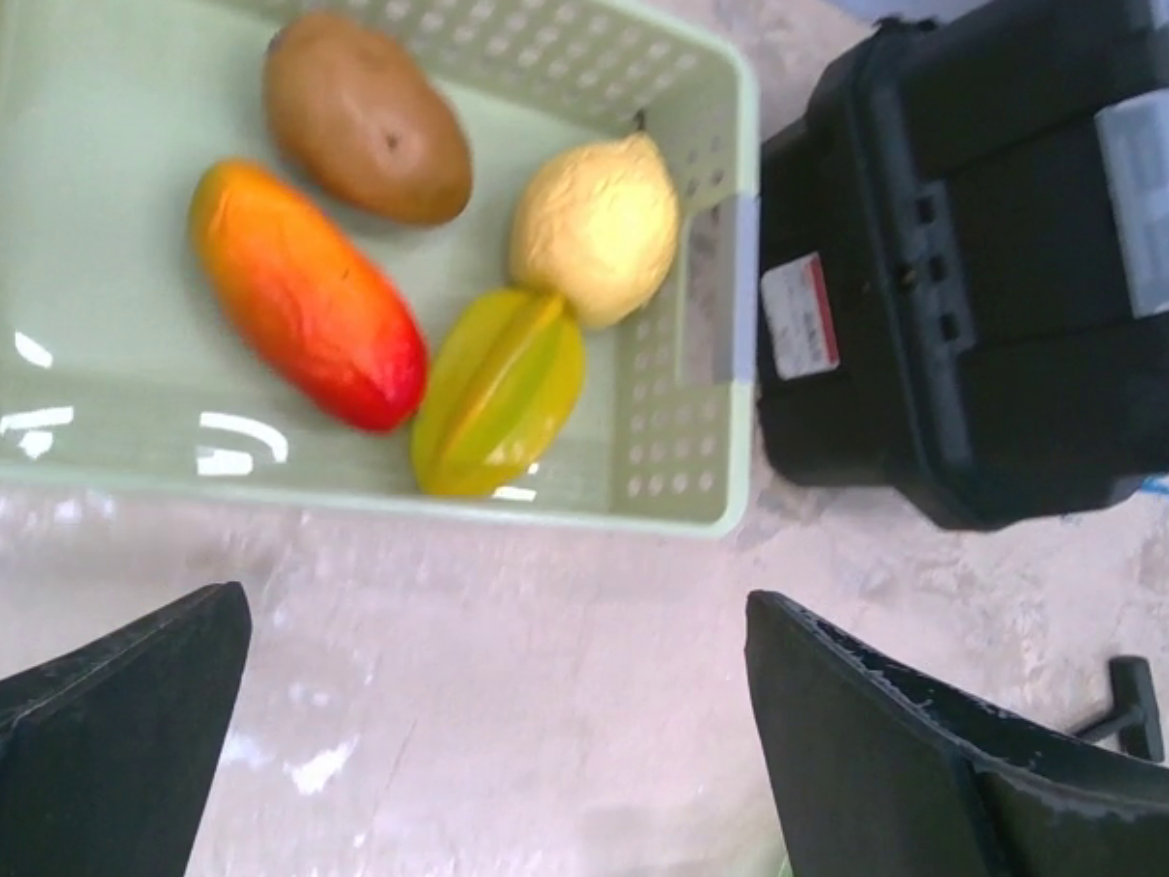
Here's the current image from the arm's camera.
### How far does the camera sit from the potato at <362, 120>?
Approximately 30 centimetres.

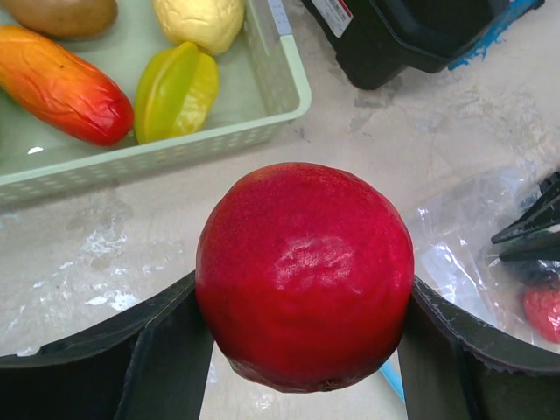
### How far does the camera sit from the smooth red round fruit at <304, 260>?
Approximately 10 centimetres.

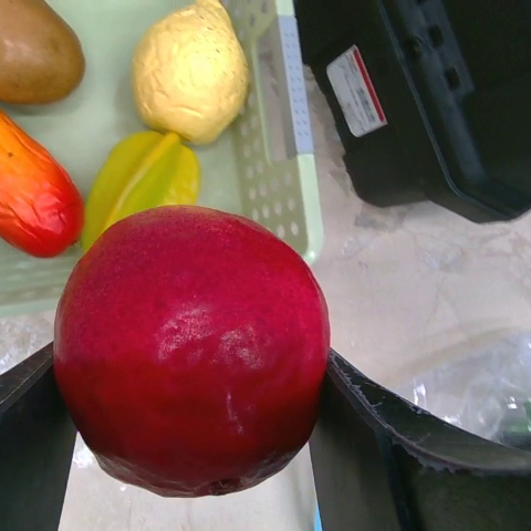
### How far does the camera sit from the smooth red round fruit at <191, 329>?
Approximately 10 centimetres.

